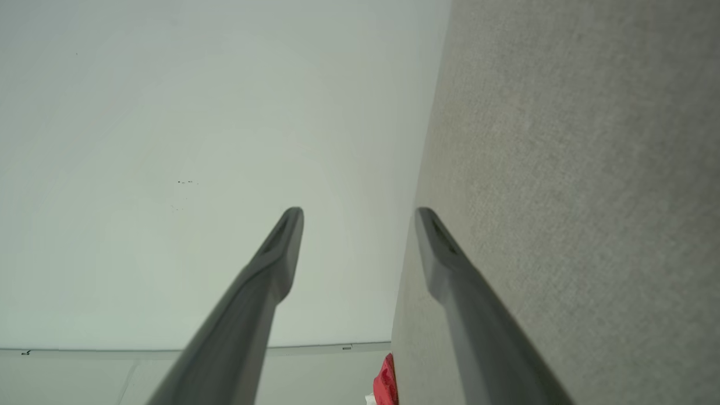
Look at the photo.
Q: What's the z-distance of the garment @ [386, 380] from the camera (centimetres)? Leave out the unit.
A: 62.1
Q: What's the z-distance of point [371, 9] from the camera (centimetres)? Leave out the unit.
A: 50.4
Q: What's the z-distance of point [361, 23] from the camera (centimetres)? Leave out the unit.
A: 51.6
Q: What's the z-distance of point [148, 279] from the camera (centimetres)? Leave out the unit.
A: 86.1
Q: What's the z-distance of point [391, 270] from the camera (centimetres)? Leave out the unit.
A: 90.3
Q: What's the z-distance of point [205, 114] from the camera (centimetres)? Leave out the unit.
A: 59.7
